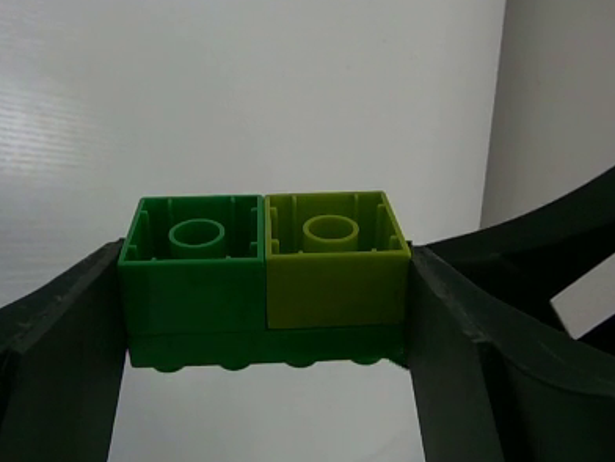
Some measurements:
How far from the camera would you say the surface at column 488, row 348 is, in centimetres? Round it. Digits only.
8
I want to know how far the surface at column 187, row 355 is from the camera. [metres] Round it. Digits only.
0.14
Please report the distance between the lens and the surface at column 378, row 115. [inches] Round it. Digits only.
22
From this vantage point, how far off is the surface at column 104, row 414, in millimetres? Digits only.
125
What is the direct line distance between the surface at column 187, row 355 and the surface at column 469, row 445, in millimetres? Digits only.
70
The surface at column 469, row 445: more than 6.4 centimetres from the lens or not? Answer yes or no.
yes
